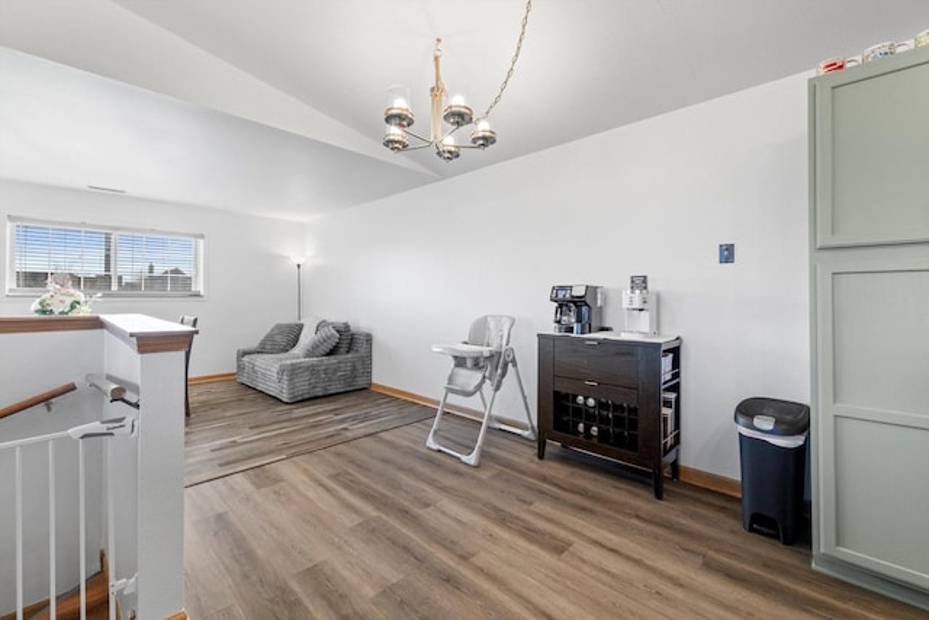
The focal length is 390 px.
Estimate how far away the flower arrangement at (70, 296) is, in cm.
219.9
